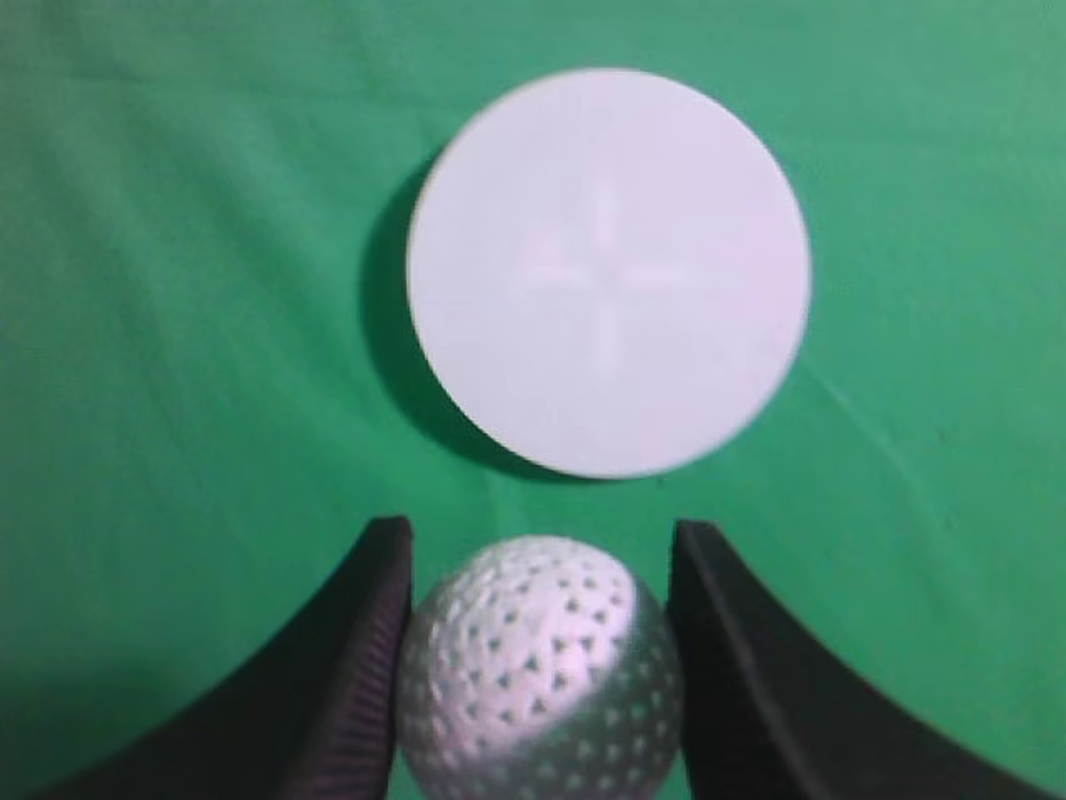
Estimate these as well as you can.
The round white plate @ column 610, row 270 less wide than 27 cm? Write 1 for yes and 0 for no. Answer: 1
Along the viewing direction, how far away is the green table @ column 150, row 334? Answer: 29 cm
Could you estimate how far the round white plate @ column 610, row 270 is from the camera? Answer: 25 cm
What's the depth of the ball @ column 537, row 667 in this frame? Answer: 9 cm
